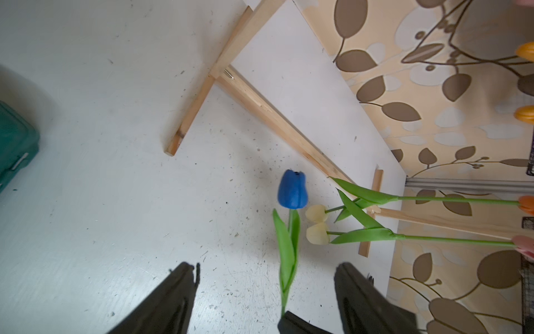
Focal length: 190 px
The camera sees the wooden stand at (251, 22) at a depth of 184 millimeters.
